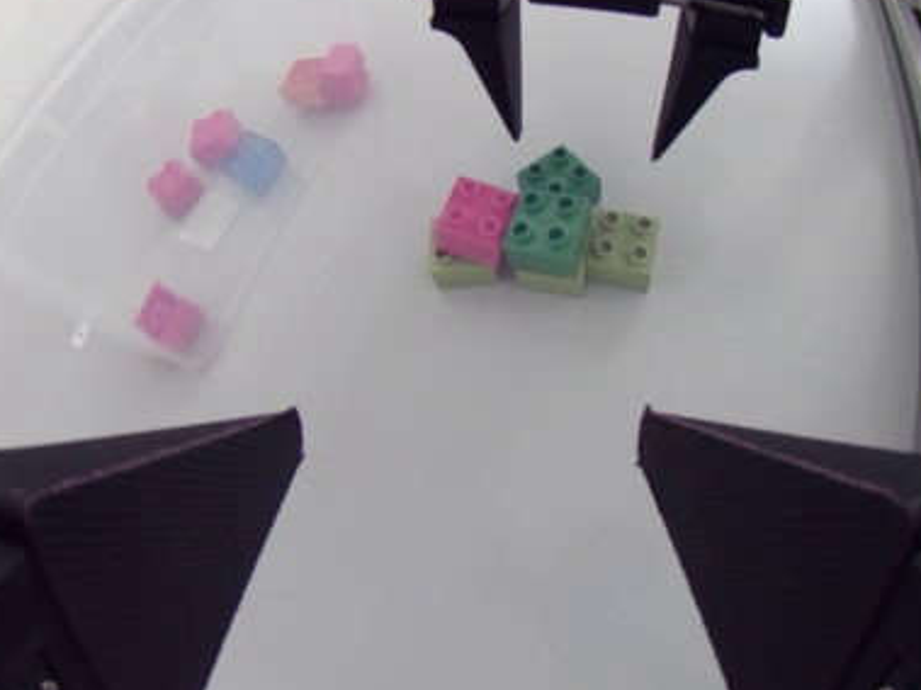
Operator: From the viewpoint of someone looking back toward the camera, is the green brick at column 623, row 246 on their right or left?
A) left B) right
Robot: A) left
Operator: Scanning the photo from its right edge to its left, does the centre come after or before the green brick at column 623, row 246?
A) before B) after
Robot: B) after
